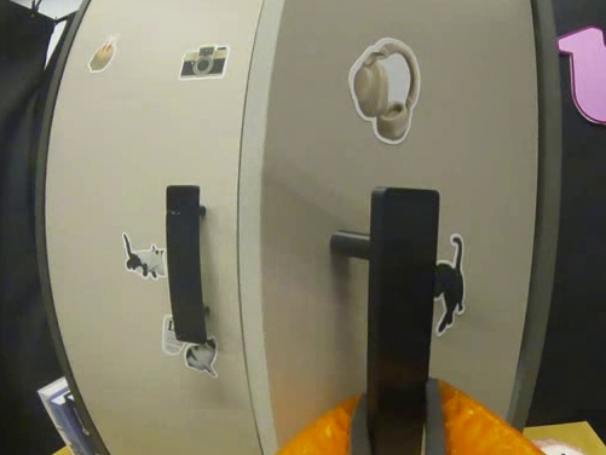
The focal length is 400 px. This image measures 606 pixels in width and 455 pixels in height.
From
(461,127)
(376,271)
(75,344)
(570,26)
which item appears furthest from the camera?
(570,26)

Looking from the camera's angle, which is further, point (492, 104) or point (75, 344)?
point (75, 344)

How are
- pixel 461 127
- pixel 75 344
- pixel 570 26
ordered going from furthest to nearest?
pixel 570 26
pixel 75 344
pixel 461 127

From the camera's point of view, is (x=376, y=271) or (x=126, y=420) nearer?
(x=376, y=271)

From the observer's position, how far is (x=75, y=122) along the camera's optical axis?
180mm

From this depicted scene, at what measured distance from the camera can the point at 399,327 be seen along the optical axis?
0.346 feet

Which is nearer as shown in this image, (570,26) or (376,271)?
(376,271)

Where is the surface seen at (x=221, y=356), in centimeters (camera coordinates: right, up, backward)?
(-3.8, -6.3, -16.1)

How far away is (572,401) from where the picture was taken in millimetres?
310

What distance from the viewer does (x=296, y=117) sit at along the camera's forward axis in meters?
0.113

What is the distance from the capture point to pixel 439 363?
0.145m

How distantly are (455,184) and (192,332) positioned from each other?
0.124m

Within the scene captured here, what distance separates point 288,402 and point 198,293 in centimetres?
5.8

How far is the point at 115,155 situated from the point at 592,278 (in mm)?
406

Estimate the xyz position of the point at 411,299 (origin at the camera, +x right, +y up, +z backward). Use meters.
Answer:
(0.031, -0.023, -0.106)

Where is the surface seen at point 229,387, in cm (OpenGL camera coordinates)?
(-3.7, -8.2, -16.3)

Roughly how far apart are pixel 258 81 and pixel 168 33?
0.312 feet

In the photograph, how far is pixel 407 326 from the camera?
10.6 cm

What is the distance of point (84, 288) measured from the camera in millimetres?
185

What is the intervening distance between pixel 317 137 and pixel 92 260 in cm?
14.0

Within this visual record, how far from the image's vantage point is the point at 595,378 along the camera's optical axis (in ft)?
0.985

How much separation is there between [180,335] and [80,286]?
0.277ft

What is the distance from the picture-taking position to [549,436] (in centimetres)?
29.5
